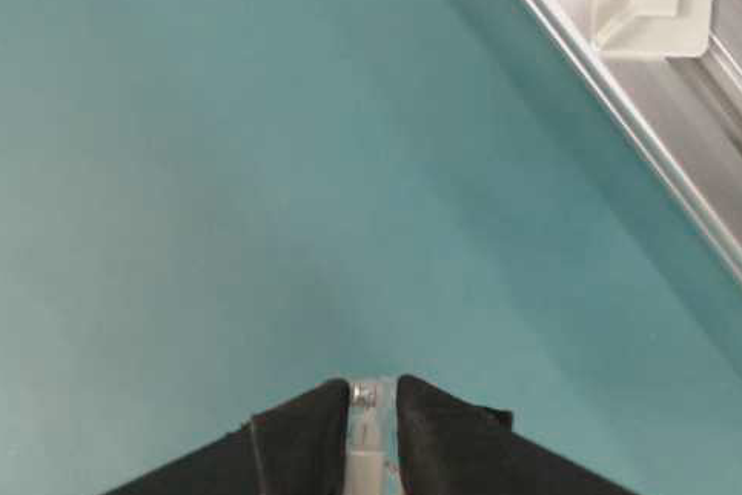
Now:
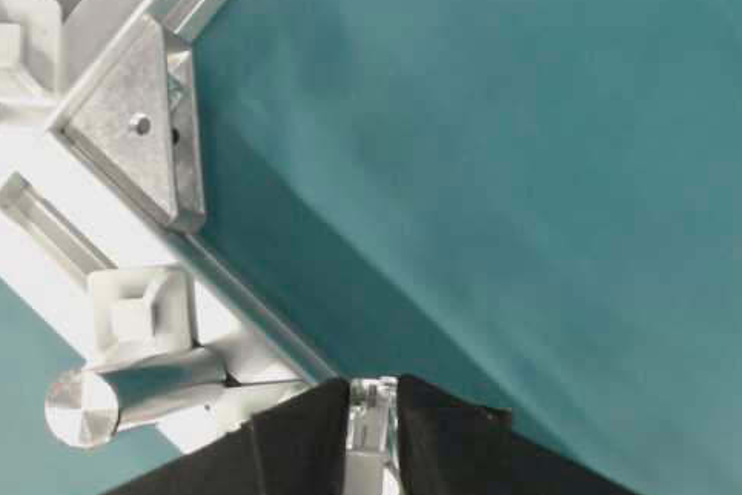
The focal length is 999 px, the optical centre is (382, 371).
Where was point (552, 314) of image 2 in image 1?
out of view
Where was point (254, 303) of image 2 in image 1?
out of view
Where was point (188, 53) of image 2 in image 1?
out of view
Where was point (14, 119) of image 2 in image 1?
out of view
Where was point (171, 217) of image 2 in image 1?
out of view
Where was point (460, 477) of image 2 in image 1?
on the gripper
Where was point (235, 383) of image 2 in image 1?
out of view
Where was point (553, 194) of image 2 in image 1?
out of view
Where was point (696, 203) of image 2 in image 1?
out of view
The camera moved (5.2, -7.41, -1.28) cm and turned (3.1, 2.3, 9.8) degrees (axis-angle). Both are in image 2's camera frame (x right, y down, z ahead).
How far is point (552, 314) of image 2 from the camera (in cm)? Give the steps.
Same point in image 1: out of view, so can't triangulate
Depth ≈ 21.3 cm
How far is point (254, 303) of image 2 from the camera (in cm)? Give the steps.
Same point in image 1: out of view, so can't triangulate
Depth ≈ 20.7 cm
